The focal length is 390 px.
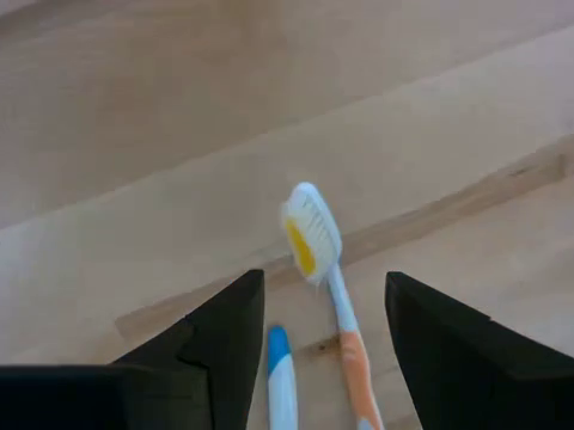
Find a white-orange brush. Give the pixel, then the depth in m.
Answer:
(343,308), 0.151 m

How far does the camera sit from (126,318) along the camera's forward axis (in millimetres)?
139

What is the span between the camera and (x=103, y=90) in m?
0.11

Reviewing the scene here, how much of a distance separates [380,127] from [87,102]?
88mm

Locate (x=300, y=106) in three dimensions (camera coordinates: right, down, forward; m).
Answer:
(0.004, -0.033, 0.118)

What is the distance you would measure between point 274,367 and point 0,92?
0.13 m

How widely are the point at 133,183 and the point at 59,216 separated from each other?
25 mm

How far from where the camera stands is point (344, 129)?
0.405 feet

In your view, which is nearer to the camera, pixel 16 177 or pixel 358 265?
pixel 16 177

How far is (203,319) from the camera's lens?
0.246 ft

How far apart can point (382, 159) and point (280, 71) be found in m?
0.04

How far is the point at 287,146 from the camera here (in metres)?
0.12

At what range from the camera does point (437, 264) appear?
15.3cm

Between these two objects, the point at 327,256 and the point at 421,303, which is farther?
the point at 327,256

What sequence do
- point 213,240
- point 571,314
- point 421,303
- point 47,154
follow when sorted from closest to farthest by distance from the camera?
1. point 421,303
2. point 47,154
3. point 213,240
4. point 571,314

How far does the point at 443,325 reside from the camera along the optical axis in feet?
0.24

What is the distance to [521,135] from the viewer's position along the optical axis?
0.14 meters

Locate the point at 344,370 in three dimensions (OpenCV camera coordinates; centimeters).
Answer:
(2.5, 6.8, 16.9)
